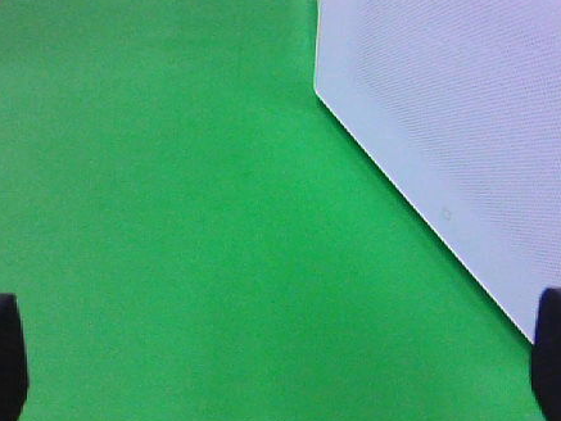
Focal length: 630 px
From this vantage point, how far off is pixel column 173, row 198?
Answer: 463 millimeters
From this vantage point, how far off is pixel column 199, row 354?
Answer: 387 millimeters
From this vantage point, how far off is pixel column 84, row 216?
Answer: 454 millimeters
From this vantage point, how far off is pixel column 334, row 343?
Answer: 389 millimeters
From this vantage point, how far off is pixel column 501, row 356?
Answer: 382 millimeters
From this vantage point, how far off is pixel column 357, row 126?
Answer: 469 millimeters
